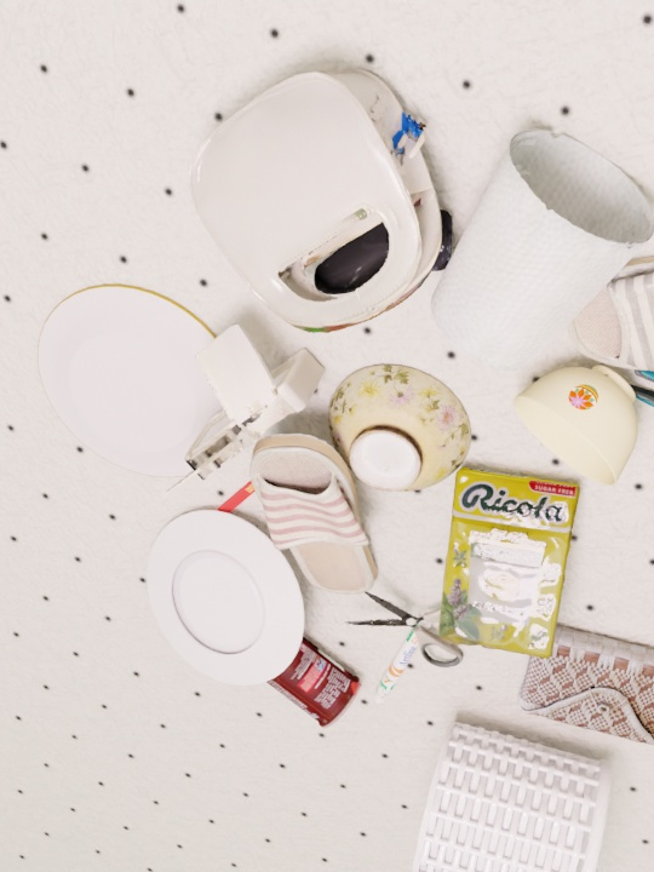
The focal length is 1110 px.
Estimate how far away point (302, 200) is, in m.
0.89
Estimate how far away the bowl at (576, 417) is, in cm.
99.9
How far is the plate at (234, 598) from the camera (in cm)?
123.5
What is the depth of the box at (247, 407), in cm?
103.3
